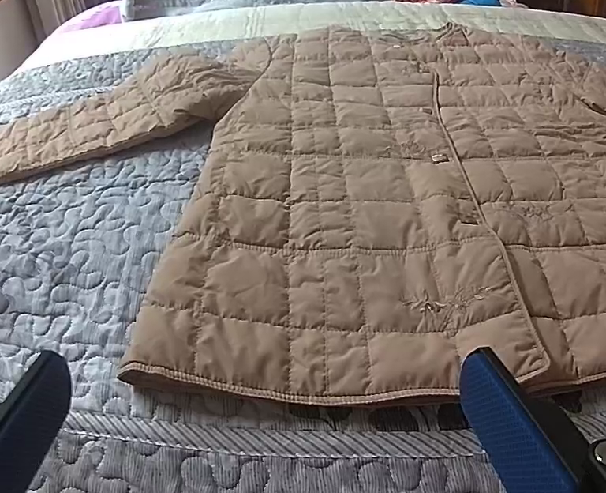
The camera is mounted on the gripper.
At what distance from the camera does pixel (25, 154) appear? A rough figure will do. That's 49 centimetres.
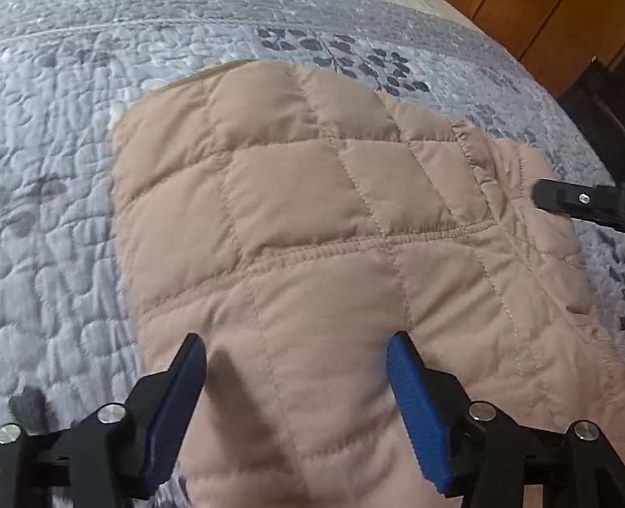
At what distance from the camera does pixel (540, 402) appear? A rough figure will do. That's 13 centimetres.
